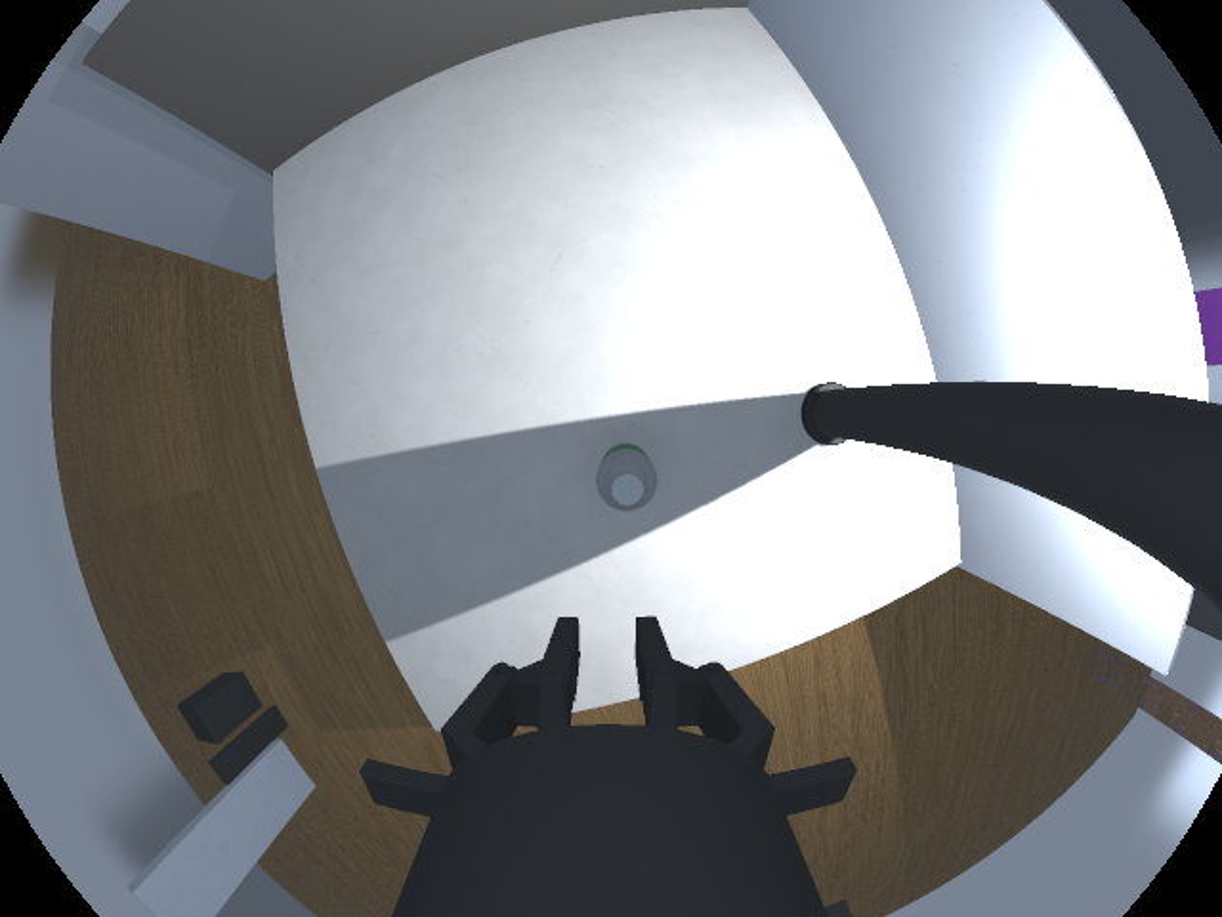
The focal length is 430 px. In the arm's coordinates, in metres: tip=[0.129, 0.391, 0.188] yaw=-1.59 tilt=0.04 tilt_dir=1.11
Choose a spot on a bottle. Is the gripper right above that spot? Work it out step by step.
Bottle: at (627, 482)
Where the gripper would land: (616, 499)
Offset right in the image ~ 0.011 m
Offset up in the image ~ 0.022 m
Image right, in the arm's axes = (cos(yaw), sin(yaw)) = (cos(-1.59), sin(-1.59)) = (-0.019, -1.000)
Image up, in the arm's axes = (-sin(yaw), cos(yaw)) = (1.000, -0.019)
Move = offset right * image right + offset up * image up = 0.011 * (-0.019, -1.000) + 0.022 * (1.000, -0.019) = (0.022, -0.011) m
New position = tip + move = (0.129, 0.391) + (0.022, -0.011) = (0.151, 0.380) m
Length of the move = sqrt(0.022**2 + (-0.011)**2) = 0.025 m
Lined up (within 0.02 m)? 0.025 >= 0.02, so no
